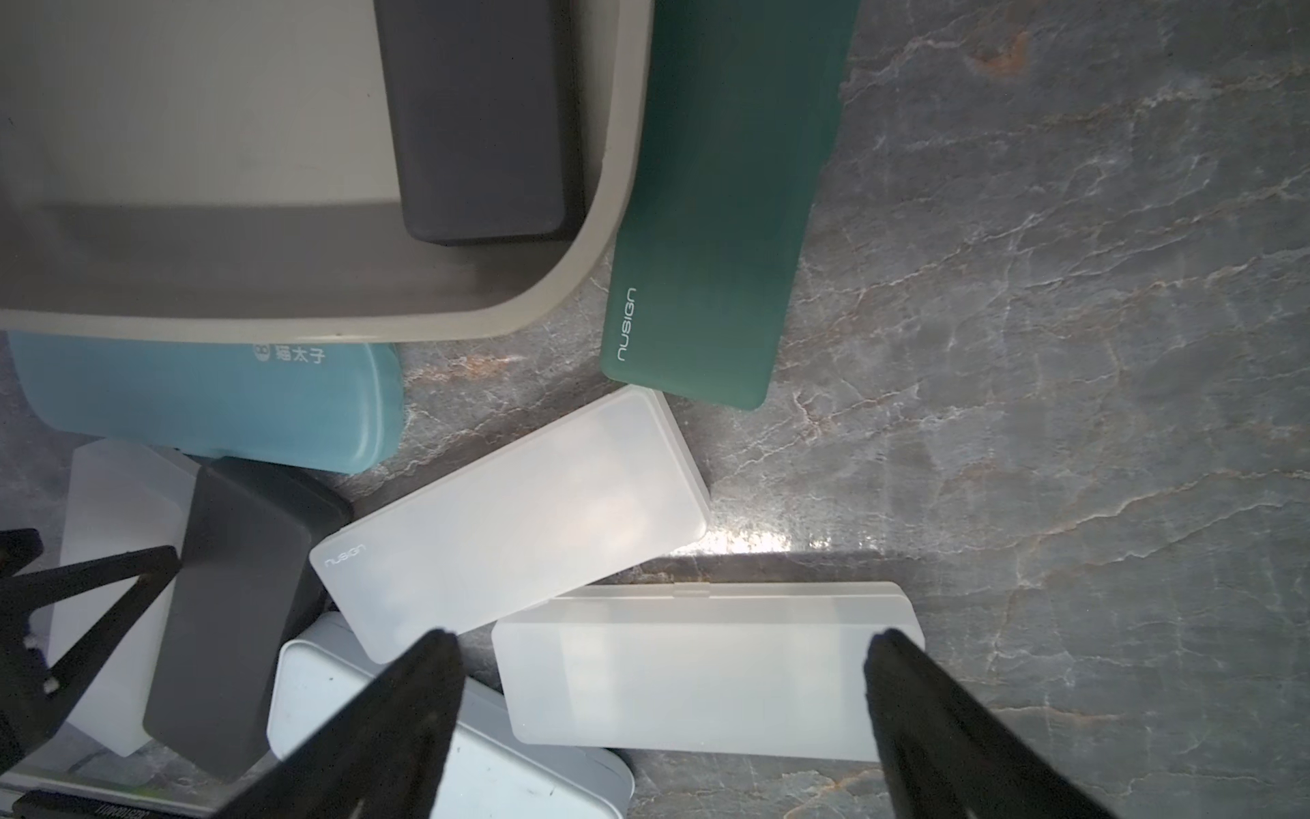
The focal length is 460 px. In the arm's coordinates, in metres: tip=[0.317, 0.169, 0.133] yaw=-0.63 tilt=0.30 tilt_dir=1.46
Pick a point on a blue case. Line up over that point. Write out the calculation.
Blue case: pixel (302, 405)
Spot straight below the gripper: (695, 478)
Offset right in the image: about -0.187 m
Offset up in the image: about 0.019 m
Image right, in the arm's axes = (cos(yaw), sin(yaw)) = (cos(-0.63), sin(-0.63)) = (0.808, -0.589)
Image up, in the arm's axes = (-sin(yaw), cos(yaw)) = (0.589, 0.808)
Move = offset right * image right + offset up * image up = -0.187 * (0.808, -0.589) + 0.019 * (0.589, 0.808) = (-0.140, 0.125) m
Goal = tip + move = (0.317, 0.169) + (-0.140, 0.125) = (0.177, 0.294) m
Length of the move = sqrt((-0.140)^2 + 0.125^2) = 0.188 m
Already lined up (within 0.02 m)? 0.188 >= 0.02, so no
